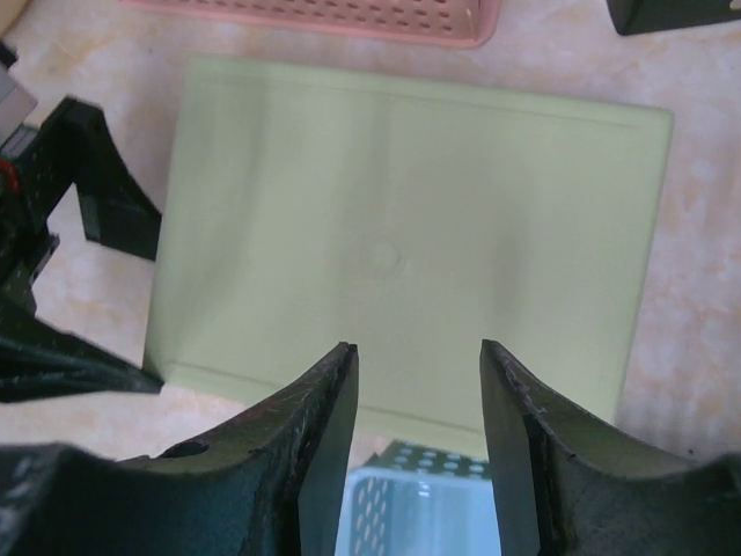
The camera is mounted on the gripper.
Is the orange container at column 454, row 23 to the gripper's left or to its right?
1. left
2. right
2.

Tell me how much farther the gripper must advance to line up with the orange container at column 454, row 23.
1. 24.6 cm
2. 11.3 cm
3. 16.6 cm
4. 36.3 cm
1.

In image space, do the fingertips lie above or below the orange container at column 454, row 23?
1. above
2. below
2.

